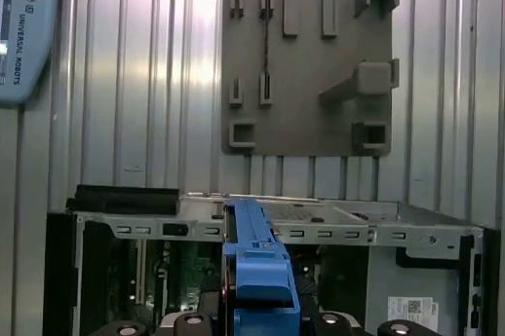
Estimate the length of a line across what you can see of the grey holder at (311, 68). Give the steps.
Actual span ≈ 20.3 cm
Opposite edges: (222, 66), (398, 66)
Span in the image = 398 − 222 = 176 px
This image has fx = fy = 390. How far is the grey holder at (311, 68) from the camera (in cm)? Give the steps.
Distance from the camera = focal length × actual span ÷ span in the image = 390 × 20.3 ÷ 176 = 45.0 cm
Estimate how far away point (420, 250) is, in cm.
30.7
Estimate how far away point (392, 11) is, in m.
0.482
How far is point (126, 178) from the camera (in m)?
0.475
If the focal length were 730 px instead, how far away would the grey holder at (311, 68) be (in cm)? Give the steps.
Distance from the camera = focal length × actual span ÷ span in the image = 730 × 20.3 ÷ 176 = 84.2 cm
